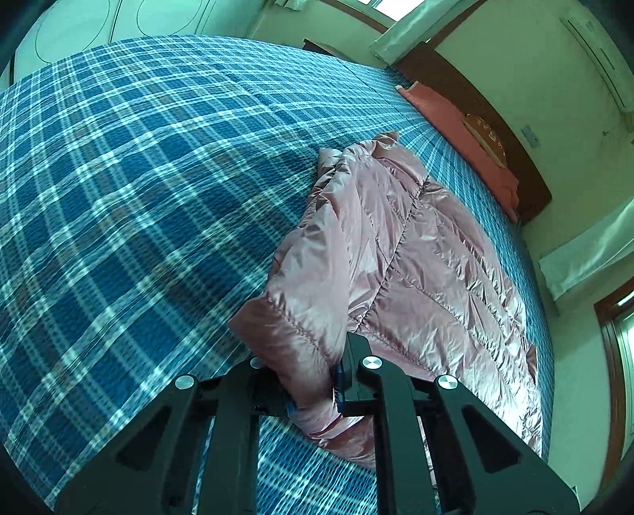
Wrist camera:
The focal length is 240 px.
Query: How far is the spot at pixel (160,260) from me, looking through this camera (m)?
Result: Roughly 0.119 m.
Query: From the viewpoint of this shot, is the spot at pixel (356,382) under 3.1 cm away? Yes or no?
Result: no
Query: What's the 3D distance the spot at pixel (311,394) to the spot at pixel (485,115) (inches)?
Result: It comes to 71.0 in.
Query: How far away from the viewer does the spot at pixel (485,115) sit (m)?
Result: Its depth is about 1.114 m.
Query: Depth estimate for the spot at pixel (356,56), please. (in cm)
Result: The spot at pixel (356,56) sits about 128.2 cm away.
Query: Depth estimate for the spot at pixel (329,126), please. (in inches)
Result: Depth: 12.0 in.
